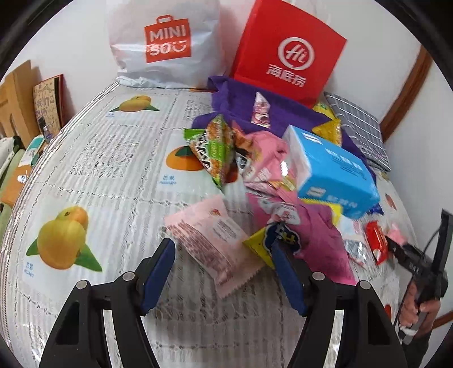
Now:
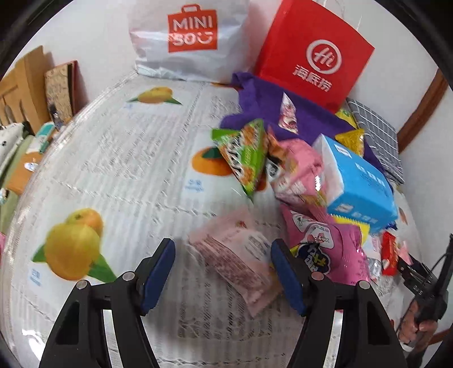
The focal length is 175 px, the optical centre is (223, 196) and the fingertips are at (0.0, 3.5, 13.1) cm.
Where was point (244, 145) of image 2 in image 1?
[209, 140]
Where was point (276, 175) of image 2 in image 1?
[246, 166]
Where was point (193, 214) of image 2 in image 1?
[166, 204]
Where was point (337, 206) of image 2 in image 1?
[308, 190]
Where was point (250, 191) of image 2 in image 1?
[219, 181]
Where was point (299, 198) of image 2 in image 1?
[267, 184]
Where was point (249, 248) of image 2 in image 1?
[217, 231]
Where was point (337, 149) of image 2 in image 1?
[304, 137]
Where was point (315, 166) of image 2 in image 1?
[279, 152]
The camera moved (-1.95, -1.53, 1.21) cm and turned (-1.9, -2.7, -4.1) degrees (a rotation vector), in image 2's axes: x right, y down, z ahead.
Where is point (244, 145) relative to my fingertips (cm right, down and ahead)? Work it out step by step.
Same point in image 1: (209, 140)
Lens distortion: too large to triangulate
Depth: about 14.3 cm
Right of the camera = (x - centre x) * depth / focal length = (244 - 223) * 14.3 / 175 = 1.7 cm
Down from the camera = (y - centre y) * depth / focal length = (145 - 196) * 14.3 / 175 = -4.2 cm
Offset = (right, down, depth) - fingertips = (1.7, -4.2, 14.3) - (0.0, 3.5, 13.1) = (1.7, -7.7, 1.2) cm
Between the fingers? no
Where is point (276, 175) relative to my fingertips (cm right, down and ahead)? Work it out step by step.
Same point in image 1: (246, 166)
Lens distortion: too large to triangulate
Depth: about 17.5 cm
Right of the camera: about 5.5 cm
Down from the camera: about -2.2 cm
Offset = (right, down, depth) - fingertips = (5.5, -2.2, 17.5) - (0.0, 3.5, 13.1) = (5.5, -5.7, 4.4) cm
Between the fingers? no
